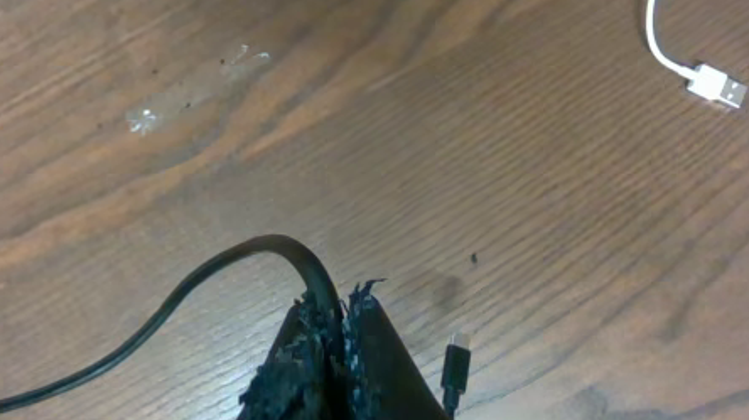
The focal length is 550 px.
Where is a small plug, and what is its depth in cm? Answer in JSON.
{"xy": [716, 86], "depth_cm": 27.8}
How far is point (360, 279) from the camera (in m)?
0.277
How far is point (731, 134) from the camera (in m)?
0.277
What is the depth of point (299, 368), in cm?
7.4
